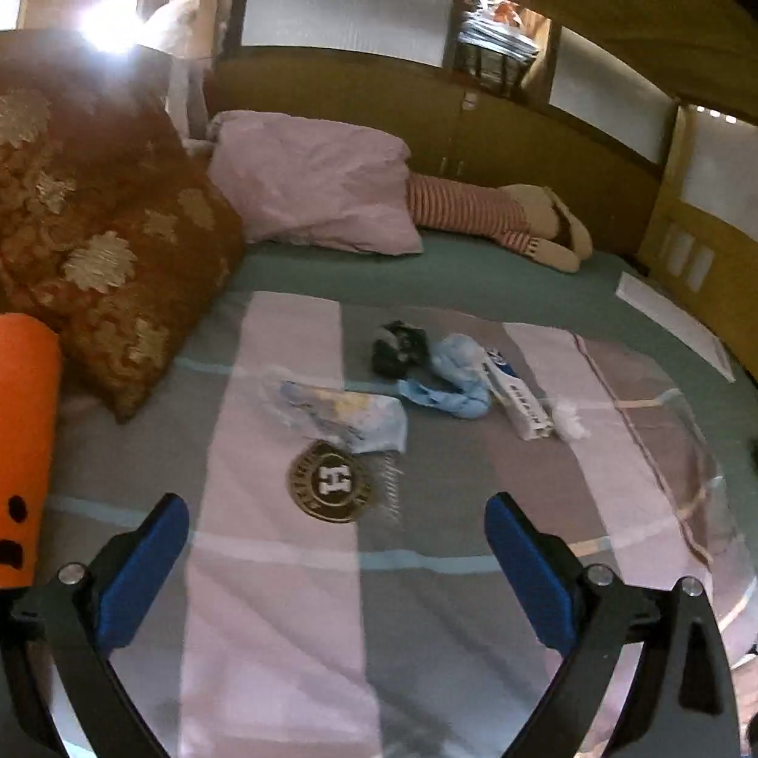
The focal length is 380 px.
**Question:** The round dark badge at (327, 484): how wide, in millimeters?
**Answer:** About 74 millimeters

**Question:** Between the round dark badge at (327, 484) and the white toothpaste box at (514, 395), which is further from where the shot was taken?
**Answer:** The white toothpaste box

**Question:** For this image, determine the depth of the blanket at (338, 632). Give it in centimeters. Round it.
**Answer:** About 23 centimeters

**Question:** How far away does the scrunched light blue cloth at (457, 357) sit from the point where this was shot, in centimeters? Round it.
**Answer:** About 42 centimeters

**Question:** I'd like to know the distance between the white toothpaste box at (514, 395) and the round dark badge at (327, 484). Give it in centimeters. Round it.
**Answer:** About 24 centimeters

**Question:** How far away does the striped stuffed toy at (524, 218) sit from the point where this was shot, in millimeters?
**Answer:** About 891 millimeters

